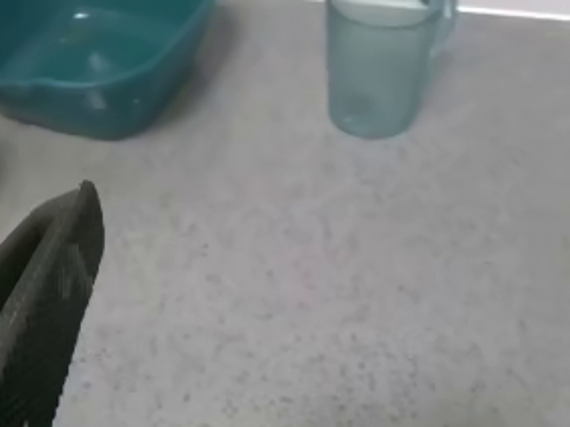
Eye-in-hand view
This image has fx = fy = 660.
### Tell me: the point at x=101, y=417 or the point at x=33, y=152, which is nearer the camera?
point at x=101, y=417

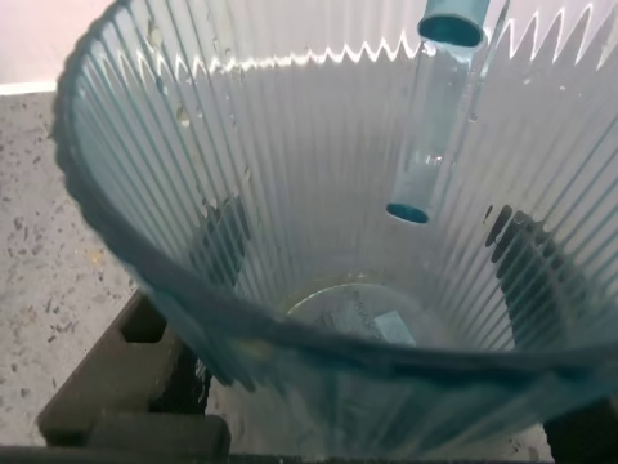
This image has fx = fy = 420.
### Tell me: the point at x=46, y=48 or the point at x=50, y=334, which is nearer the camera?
point at x=50, y=334

